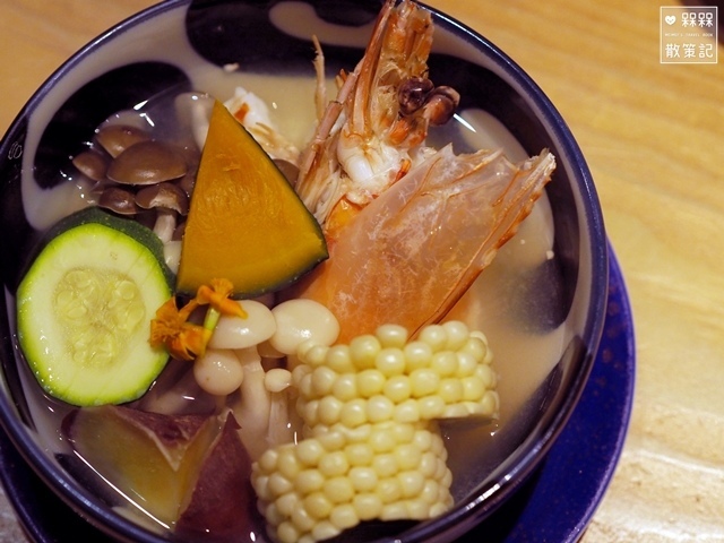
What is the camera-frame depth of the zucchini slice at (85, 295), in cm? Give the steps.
Opposite edges: (91, 207), (91, 407)
Physical span across the line of sight ≈ 5.0 cm
Span in the image = 407 - 207 = 200 px
Focal length ≈ 1880 px
Distance = focal length * physical span / span in the image = 1880 * 5.0 / 200 = 47.0 cm
